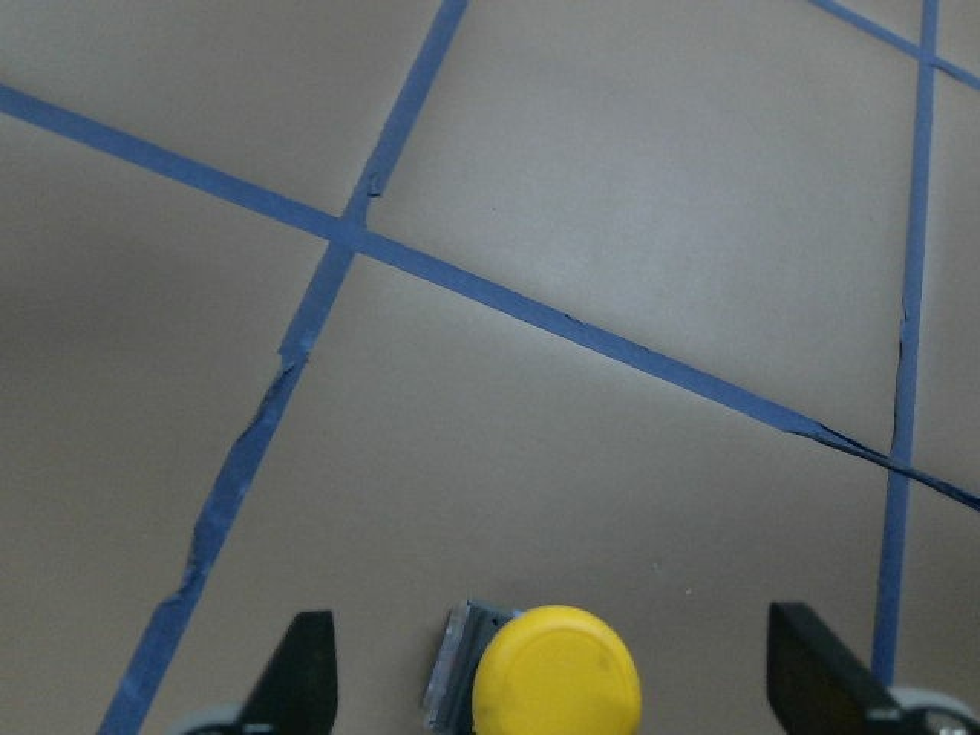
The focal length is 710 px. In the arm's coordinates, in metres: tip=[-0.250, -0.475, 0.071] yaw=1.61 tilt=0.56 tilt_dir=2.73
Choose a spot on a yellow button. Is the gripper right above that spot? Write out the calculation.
Yellow button: pixel (556, 674)
Where the gripper would land: (545, 623)
Offset right in the picture: about 0.002 m
Offset up in the picture: about -0.010 m
Picture right, in the arm's axes = (cos(yaw), sin(yaw)) = (cos(1.61), sin(1.61)) = (-0.039, 0.999)
Picture up, in the arm's axes = (-sin(yaw), cos(yaw)) = (-0.999, -0.039)
Move = offset right * picture right + offset up * picture up = 0.002 * (-0.039, 0.999) + (-0.010) * (-0.999, -0.039) = (0.010, 0.002) m
Target = tip + move = (-0.250, -0.475) + (0.010, 0.002) = (-0.240, -0.473) m
Length of the move = sqrt(0.010^2 + 0.002^2) = 0.010 m
Lined up (within 0.02 m)? 0.010 < 0.02, so yes
